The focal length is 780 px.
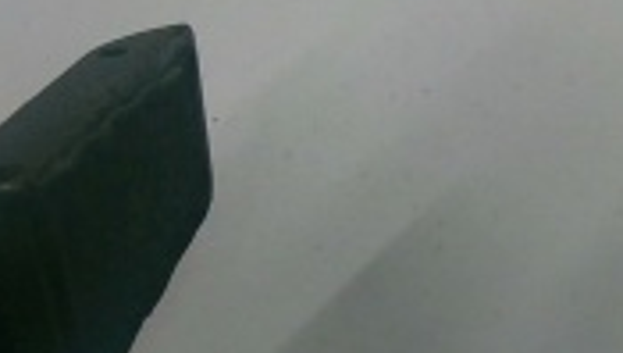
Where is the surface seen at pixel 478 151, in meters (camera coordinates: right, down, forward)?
(0.029, -0.004, 0.133)

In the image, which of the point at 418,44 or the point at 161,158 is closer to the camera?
the point at 161,158

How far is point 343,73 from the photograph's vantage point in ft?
0.480

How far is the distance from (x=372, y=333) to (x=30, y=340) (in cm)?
5.8

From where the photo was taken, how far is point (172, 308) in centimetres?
13.3

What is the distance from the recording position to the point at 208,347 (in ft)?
0.422

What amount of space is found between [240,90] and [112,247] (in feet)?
0.233

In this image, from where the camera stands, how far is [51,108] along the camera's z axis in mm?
86

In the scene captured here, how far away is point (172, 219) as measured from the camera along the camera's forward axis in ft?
0.314

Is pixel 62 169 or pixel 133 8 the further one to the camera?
pixel 133 8

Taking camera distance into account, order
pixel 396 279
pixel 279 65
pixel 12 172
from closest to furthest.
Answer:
pixel 12 172
pixel 396 279
pixel 279 65

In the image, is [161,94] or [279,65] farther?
[279,65]

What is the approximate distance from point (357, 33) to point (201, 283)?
55 mm

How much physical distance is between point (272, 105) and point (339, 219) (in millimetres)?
27

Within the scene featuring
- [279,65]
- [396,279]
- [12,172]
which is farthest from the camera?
[279,65]

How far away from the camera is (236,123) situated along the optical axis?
147mm

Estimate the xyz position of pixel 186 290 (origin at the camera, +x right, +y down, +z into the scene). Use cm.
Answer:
(-1.9, 1.8, 13.4)

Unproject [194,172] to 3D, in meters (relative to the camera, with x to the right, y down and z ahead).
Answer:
(-0.014, -0.001, 0.100)

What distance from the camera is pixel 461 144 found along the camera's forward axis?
134 mm

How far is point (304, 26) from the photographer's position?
6.03 inches

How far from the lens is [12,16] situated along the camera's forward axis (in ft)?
0.560

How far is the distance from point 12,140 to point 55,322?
0.018 metres

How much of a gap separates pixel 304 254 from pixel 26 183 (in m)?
0.065
